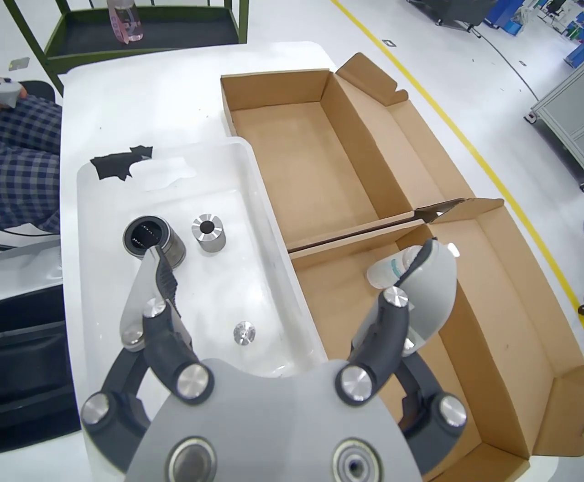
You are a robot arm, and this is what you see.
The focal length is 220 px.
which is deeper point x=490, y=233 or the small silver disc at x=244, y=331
point x=490, y=233
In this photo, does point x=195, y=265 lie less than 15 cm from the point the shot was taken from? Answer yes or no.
no
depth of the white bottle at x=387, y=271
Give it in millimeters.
275
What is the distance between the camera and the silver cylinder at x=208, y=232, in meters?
0.287
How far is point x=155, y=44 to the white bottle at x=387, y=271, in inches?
41.6
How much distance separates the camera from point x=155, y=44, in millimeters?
751
